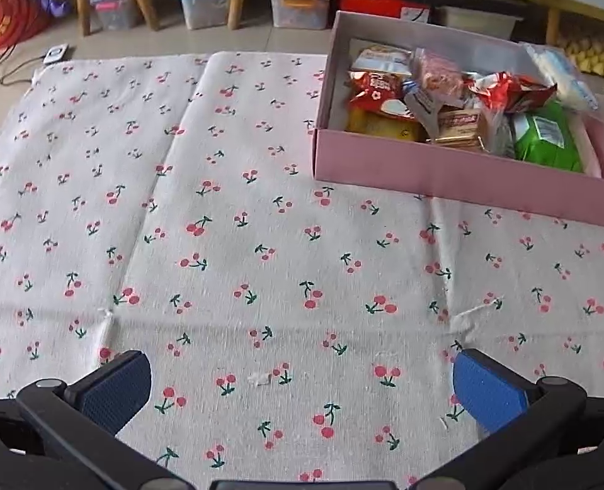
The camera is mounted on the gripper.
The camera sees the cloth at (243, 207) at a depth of 31.4 centimeters.
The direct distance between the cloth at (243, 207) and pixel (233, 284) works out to 6.2 centimeters.
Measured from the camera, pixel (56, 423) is 7.3 centimeters away.
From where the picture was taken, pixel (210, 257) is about 28.7 centimeters away.
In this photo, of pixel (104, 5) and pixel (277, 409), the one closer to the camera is pixel (277, 409).
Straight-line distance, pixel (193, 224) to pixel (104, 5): 112.7 centimeters.
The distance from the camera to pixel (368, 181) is 32.1 centimeters.
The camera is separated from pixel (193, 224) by 30.4 centimeters.
